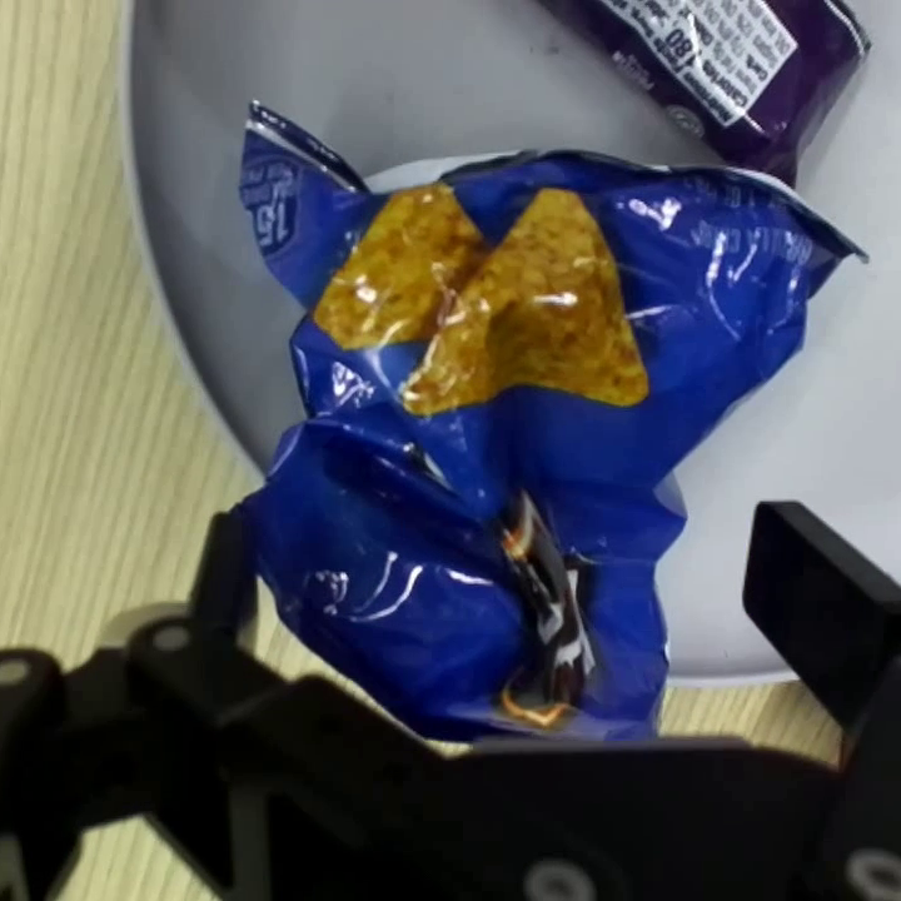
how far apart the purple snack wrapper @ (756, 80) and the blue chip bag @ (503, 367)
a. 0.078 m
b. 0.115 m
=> a.
